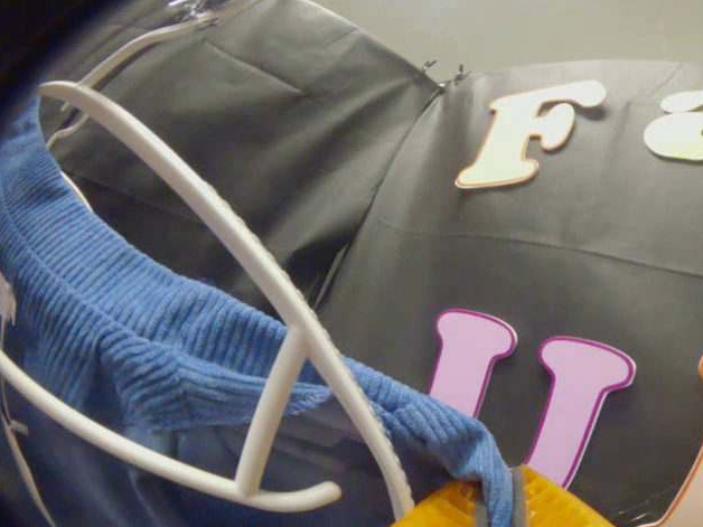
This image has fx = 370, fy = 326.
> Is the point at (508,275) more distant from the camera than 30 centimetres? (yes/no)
yes
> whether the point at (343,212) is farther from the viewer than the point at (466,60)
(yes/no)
no
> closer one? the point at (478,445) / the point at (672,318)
the point at (478,445)
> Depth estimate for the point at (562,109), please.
roughly 57.5 centimetres
